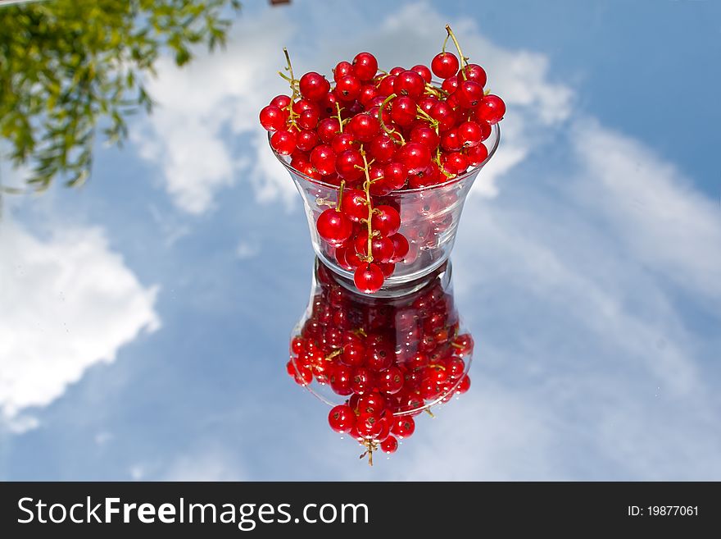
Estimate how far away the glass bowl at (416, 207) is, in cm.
53.3
